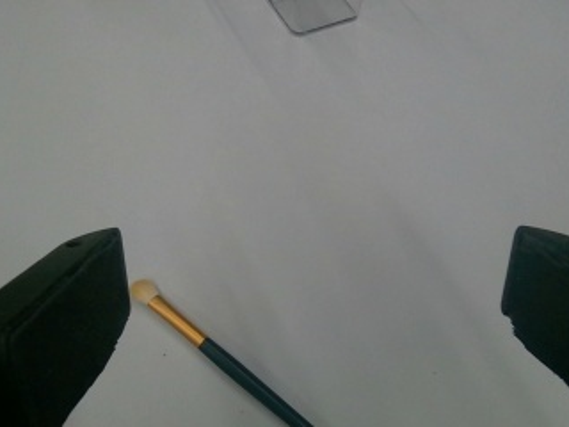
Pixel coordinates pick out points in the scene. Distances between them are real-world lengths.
Report the point-to-point distance between the point at [470, 379] and the point at [296, 356].
Answer:
8.9 centimeters
From the camera, how far is the point at [296, 356]?
Answer:
19.4 centimeters
How much farther than the point at [313, 376] is the point at [64, 80] from the camera?
Answer:
6.7 centimeters
